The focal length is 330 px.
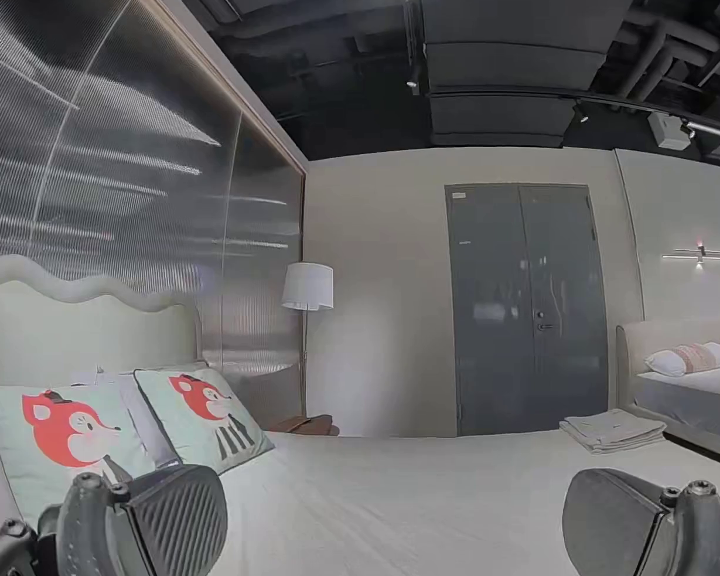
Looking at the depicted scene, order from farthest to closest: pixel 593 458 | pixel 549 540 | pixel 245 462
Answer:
pixel 245 462 > pixel 593 458 > pixel 549 540

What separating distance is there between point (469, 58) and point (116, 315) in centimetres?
253.1

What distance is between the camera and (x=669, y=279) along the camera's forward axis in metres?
2.31

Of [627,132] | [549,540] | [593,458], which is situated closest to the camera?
[549,540]

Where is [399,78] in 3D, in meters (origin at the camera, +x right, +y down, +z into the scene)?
(0.366, -2.320, 3.207)

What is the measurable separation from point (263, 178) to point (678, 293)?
13.108 ft

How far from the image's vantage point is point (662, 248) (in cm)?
236.8

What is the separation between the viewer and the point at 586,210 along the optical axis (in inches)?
104.39

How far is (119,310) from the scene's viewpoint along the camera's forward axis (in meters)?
1.10

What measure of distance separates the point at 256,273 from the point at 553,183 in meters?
2.78

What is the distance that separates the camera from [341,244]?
313.1 cm

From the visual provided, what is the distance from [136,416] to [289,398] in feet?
5.93

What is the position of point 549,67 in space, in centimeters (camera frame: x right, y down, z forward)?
(131.0, -166.1, 183.1)

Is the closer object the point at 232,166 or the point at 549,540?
the point at 549,540

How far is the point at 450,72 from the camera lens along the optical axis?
6.840 ft

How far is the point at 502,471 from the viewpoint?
792 millimetres

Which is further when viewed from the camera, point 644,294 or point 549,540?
point 644,294

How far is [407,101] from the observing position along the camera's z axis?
3266 mm

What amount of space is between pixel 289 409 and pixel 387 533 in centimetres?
216.4

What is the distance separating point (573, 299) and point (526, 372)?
0.79 metres

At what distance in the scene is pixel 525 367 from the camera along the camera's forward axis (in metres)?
2.58

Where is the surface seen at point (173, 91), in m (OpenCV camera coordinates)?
(-1.043, -1.081, 1.462)

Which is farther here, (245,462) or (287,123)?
(287,123)
